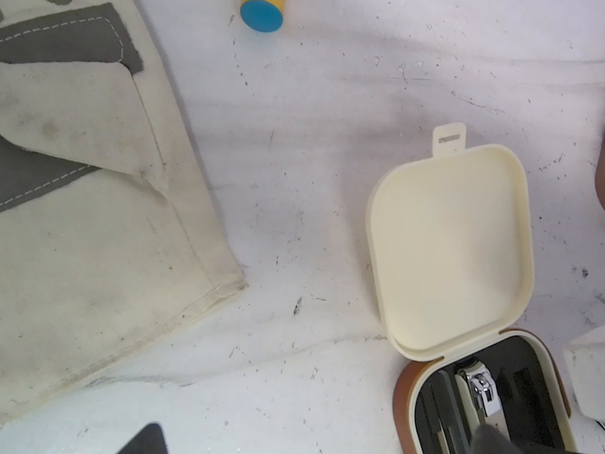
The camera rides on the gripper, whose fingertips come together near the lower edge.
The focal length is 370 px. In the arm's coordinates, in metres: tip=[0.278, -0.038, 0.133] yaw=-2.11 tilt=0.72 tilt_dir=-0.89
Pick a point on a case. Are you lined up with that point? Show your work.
Case: pixel (448, 216)
Going straight down, the gripper lands at: (264, 375)
Gap right in the image: about 0.104 m
Gap up in the image: about 0.084 m
Image right, in the arm's axes = (cos(yaw), sin(yaw)) = (cos(-2.11), sin(-2.11)) = (-0.513, -0.858)
Image up, in the arm's axes = (-sin(yaw), cos(yaw)) = (0.858, -0.513)
Move = gap right * image right + gap up * image up = 0.104 * (-0.513, -0.858) + 0.084 * (0.858, -0.513) = (0.019, -0.132) m
Goal = tip + move = (0.278, -0.038) + (0.019, -0.132) = (0.297, -0.170) m
Distance to move = sqrt(0.019^2 + (-0.132)^2) = 0.133 m
Lined up (within 0.02 m)? 0.133 >= 0.02, so no
